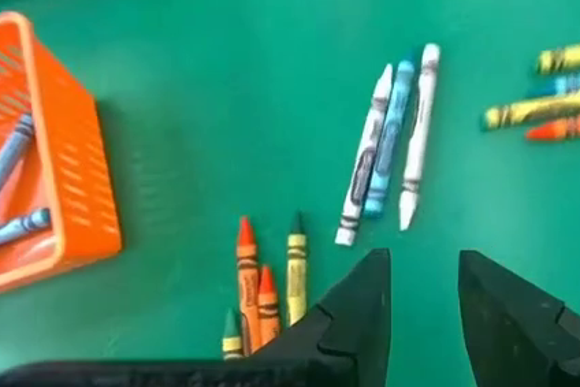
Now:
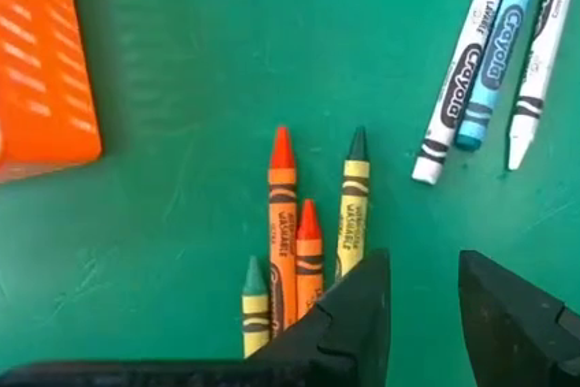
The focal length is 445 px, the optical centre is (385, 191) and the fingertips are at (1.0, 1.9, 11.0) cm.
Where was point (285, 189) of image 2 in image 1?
[248, 259]
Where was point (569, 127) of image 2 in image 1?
[441, 196]
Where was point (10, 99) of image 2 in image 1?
[69, 218]
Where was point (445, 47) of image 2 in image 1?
[350, 152]
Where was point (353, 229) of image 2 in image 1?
[296, 282]
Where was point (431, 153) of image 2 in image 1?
[347, 225]
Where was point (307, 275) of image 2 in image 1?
[267, 319]
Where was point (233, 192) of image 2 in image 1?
[212, 266]
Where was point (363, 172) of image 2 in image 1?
[301, 242]
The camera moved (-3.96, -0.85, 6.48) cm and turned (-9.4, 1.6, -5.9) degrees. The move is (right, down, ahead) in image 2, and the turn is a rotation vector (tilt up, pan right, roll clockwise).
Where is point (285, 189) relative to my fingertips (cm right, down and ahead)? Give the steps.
Match in image 1: (248, 259)
Lens distortion: small
Without the rotation = (248, 259) rotated by (9.4, -1.6, 5.9) degrees = (233, 171)
Parallax in x = 233 - 285 = -52 px
Pixels from centre = 233 - 385 = -152 px
Depth = (focal length * move right - pixels from centre * move ahead) / parallax = (445 * (-3.96) - (-152) * 6.48) / (-52) = (-1762.2 - (-984.96)) / (-52) = -777.24 / (-52) = 14.9 cm
Right of the camera = (x - centre x) * depth / focal length = (285 - 385) * 14.9 / 445 = -3.3 cm
Down from the camera = (y - centre y) * depth / focal length = (189 - 191) * 14.9 / 445 = -0.1 cm
Offset = (right, down, depth) - fingertips = (-3.3, -0.1, 14.9) - (1.0, 1.9, 11.0) = (-4.3, -2.0, 3.9) cm
Between the fingers? no
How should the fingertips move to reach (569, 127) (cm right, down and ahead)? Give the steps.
Match in image 1: (441, 196)
Lens distortion: small
Without the rotation = (441, 196) rotated by (9.4, -1.6, 5.9) degrees = (432, 128)
Parallax in x = 432 - 569 = -137 px
Pixels from centre = 432 - 385 = 47 px
Depth = (focal length * move right - pixels from centre * move ahead) / parallax = (445 * (-3.96) - 47 * 6.48) / (-137) = (-1762.2 - 304.56) / (-137) = -2066.76 / (-137) = 15.1 cm
Right of the camera = (x - centre x) * depth / focal length = (569 - 385) * 15.1 / 445 = 6.2 cm
Down from the camera = (y - centre y) * depth / focal length = (127 - 191) * 15.1 / 445 = -2.2 cm
Offset = (right, down, depth) - fingertips = (6.2, -2.2, 15.1) - (1.0, 1.9, 11.0) = (5.2, -4.1, 4.1) cm
Between the fingers? no
